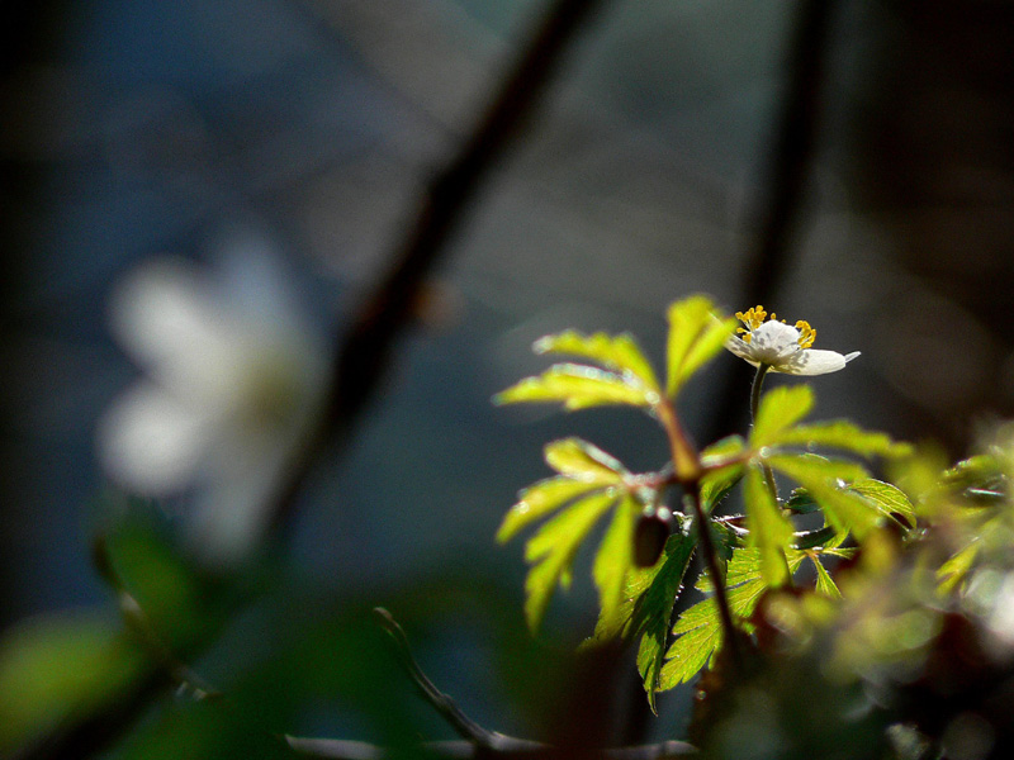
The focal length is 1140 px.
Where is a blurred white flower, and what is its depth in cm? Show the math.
Location: (212, 392)
Edges: (209, 561), (227, 252)
Span in the image = sqrt((227 - 209)^2 + (561 - 252)^2) = 310 px
Actual span: about 3.4 cm
Depth = focal length * actual span / span in the image = 1140 * 3.4 / 310 = 12.5 cm
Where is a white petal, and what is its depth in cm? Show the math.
Location: (178, 328)
Edges: (133, 272), (227, 392)
Span in the image = sqrt((227 - 133)^2 + (392 - 272)^2) = 152 px
Actual span: about 1.7 cm
Depth = focal length * actual span / span in the image = 1140 * 1.7 / 152 = 12.8 cm
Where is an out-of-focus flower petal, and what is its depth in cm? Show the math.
Location: (152, 441)
Edges: (99, 426), (203, 454)
Span in the image = sqrt((203 - 99)^2 + (454 - 426)^2) = 108 px
Actual span: about 1.1 cm
Depth = focal length * actual span / span in the image = 1140 * 1.1 / 108 = 11.6 cm
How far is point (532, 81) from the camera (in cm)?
10.4
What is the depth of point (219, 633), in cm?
4.4
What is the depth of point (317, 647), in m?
0.041
